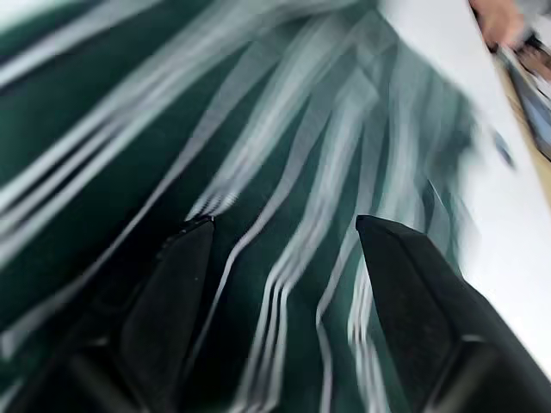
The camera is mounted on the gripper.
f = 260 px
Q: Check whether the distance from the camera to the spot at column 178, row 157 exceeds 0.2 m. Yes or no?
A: no
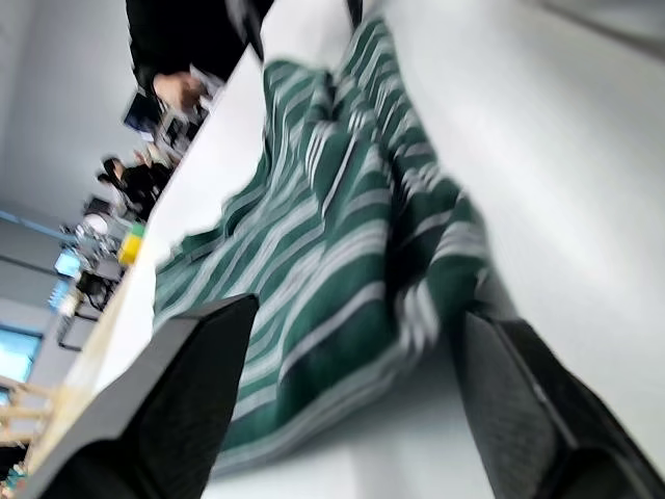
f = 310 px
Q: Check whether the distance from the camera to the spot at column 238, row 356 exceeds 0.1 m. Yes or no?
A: no
